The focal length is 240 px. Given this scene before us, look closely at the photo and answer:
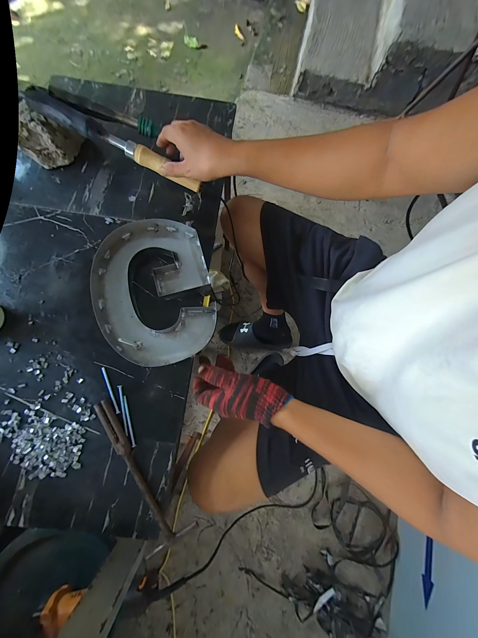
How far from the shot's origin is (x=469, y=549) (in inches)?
9.80

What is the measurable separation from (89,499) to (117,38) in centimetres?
258.9

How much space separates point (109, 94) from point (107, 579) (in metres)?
0.918

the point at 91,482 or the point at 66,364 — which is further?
the point at 66,364

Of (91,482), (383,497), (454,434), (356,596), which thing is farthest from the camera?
(356,596)

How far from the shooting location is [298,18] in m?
1.666

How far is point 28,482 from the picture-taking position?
13.51 inches

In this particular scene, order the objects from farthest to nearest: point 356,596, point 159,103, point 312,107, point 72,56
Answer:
1. point 72,56
2. point 312,107
3. point 356,596
4. point 159,103

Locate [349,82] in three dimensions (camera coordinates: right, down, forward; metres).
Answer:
(0.591, -1.257, 1.278)

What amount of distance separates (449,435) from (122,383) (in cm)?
41.9

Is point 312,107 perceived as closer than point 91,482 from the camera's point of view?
No

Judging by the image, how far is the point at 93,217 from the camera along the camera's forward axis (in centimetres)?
45.0

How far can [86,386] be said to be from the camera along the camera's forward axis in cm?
37.9

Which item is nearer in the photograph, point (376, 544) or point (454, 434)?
point (454, 434)

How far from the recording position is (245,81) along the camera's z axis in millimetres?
1508

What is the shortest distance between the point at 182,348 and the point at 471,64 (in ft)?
5.751

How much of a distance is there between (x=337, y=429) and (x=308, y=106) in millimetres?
1743

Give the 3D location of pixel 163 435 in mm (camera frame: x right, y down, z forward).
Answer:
(-117, 181, 371)

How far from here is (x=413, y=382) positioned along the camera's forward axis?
0.284 m

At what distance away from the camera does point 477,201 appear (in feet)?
0.704

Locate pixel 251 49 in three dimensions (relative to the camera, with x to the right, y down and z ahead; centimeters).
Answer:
(8.9, -193.0, 171.7)

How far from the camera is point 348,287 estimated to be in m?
0.459

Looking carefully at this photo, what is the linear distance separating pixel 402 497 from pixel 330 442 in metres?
0.094
